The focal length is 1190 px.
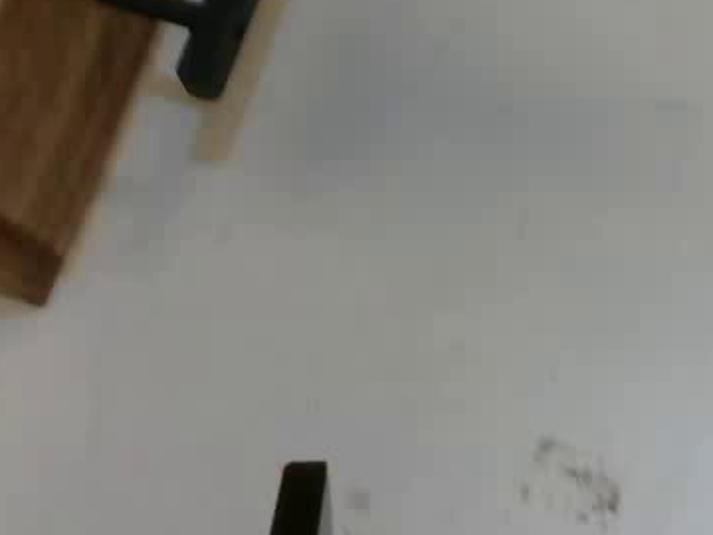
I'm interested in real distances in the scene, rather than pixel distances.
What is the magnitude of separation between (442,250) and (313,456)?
0.094 m

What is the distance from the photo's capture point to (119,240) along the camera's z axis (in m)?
0.492

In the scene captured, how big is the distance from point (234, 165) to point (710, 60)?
0.634 ft

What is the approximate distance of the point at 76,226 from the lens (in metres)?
0.492

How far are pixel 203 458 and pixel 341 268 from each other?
91 mm

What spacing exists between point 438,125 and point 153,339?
0.143 meters

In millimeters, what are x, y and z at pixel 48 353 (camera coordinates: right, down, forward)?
(-124, 35, 483)

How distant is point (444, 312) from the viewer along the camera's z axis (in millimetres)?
460

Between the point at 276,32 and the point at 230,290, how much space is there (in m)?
0.113

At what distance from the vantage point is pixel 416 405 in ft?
1.482

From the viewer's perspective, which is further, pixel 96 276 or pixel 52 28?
pixel 96 276

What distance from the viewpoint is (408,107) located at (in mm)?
486

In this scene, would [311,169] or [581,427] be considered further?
[311,169]

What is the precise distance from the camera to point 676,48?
473 mm

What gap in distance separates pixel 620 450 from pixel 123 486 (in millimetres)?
189

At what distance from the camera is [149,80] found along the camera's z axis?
50.8 cm

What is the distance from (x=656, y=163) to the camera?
46.2 cm

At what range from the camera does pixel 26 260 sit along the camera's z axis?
46.9 centimetres

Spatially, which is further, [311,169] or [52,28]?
[311,169]

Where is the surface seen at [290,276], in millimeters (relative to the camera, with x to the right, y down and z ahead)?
(-26, 4, 475)

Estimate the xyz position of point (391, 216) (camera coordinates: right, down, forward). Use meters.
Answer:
(0.014, -0.020, 0.474)
